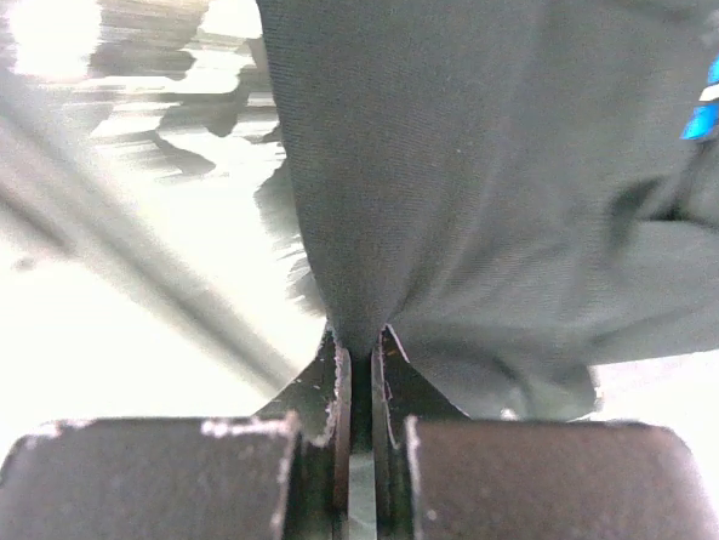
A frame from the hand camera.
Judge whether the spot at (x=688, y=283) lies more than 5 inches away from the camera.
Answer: Yes
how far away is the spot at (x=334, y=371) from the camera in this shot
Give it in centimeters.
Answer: Roughly 10.1 centimeters
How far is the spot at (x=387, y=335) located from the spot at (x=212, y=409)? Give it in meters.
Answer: Roughly 0.153 meters
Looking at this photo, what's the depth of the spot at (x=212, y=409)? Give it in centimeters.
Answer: Roughly 24.8 centimeters
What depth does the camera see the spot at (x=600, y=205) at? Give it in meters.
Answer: Roughly 0.236 meters
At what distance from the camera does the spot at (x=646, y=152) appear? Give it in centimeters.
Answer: Roughly 22.4 centimeters
